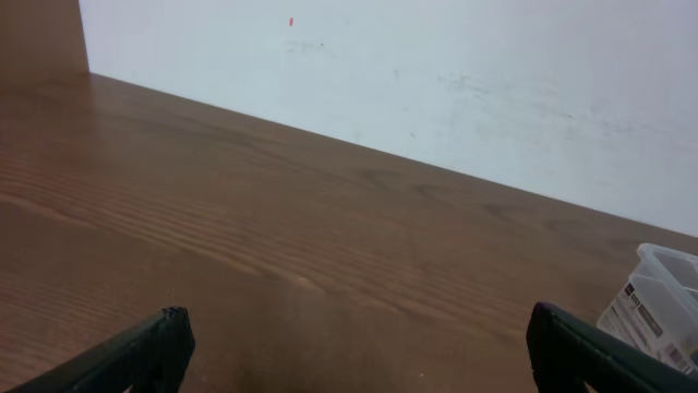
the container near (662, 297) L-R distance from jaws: 0.256 metres right
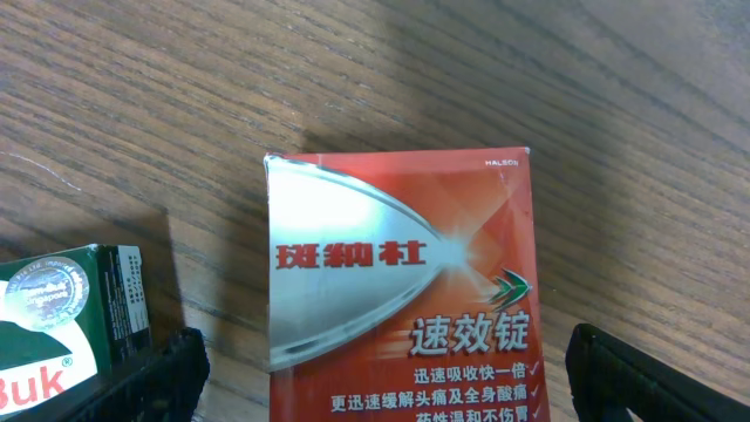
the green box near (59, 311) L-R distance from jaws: 0.076 metres left
